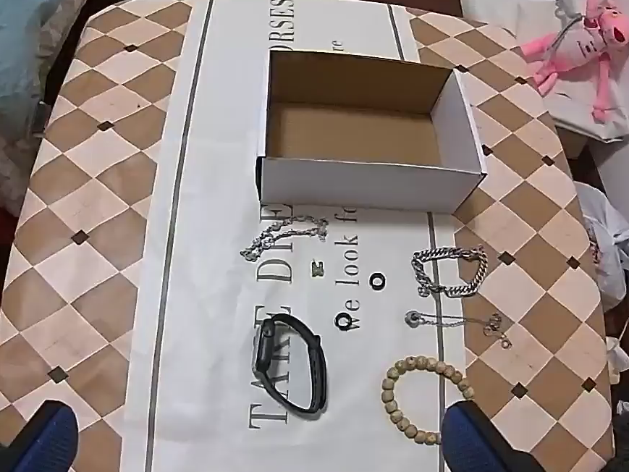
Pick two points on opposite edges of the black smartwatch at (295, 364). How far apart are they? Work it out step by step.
Physical size: about 5.4 cm
Edges: (253, 364), (326, 364)
Size in the image = 326 - 253 = 73 px
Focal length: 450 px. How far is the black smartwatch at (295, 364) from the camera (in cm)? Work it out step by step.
Distance from the camera = focal length * physical size / size in the image = 450 * 5.4 / 73 = 33.3 cm
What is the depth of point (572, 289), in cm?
34.7
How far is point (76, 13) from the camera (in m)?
0.544
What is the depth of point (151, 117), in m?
0.410
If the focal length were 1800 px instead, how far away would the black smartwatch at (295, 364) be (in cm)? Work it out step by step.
Distance from the camera = focal length * physical size / size in the image = 1800 * 5.4 / 73 = 133.2 cm
